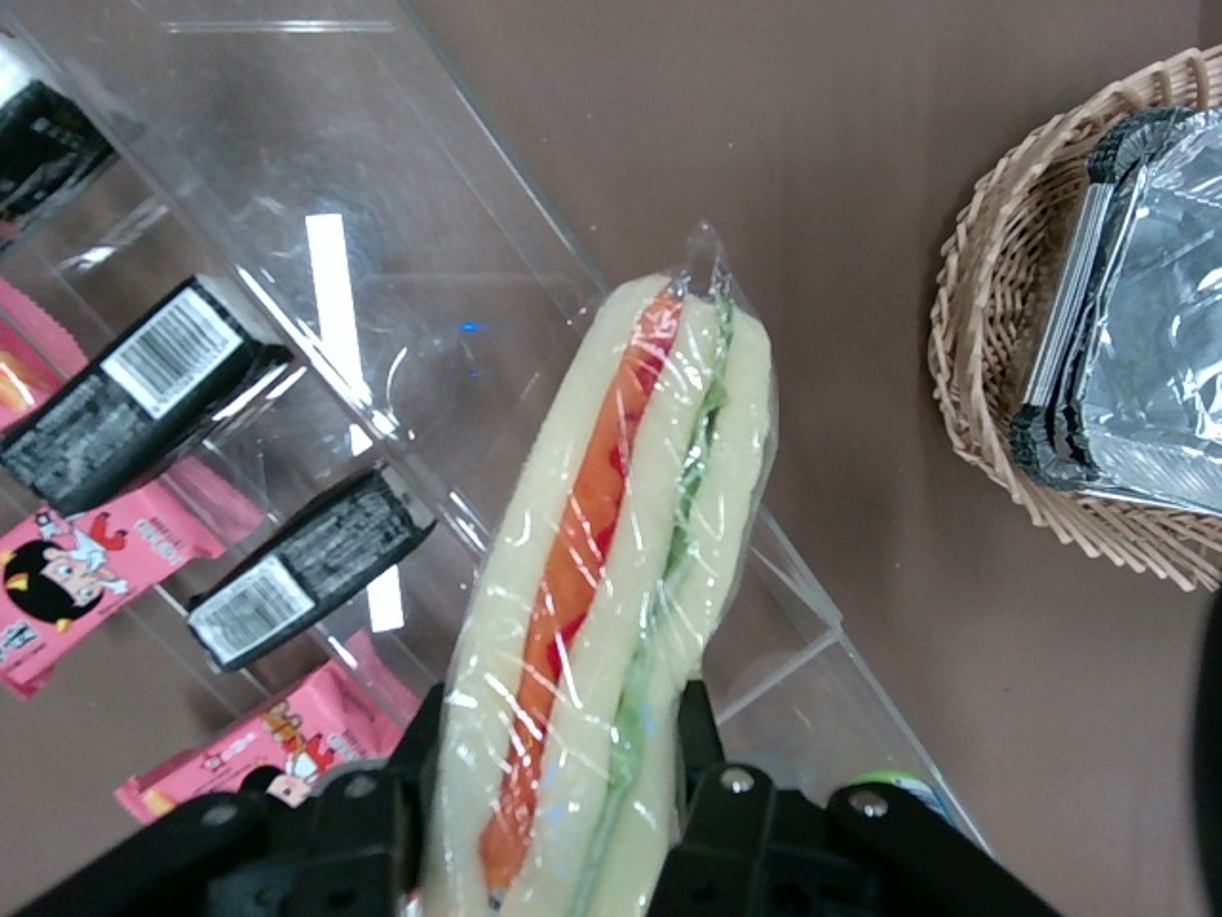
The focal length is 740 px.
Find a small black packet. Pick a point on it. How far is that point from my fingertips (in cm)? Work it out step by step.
Where the fingertips would meet: pixel (573, 712), depth ≈ 15.5 cm
Small black packet: pixel (358, 526), depth ≈ 21.3 cm
Forward = object depth − fingertip depth = 21.3 − 15.5 = 5.8 cm
Right of the fingertips ≈ -6.6 cm
Down from the fingertips ≈ -3.4 cm
Distance = √(forward² + right² + down²) = √(5.8² + (-6.6)² + (-3.4)²) = 9.4 cm
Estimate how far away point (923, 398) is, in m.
0.384
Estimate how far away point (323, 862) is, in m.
0.086
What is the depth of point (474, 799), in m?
0.122
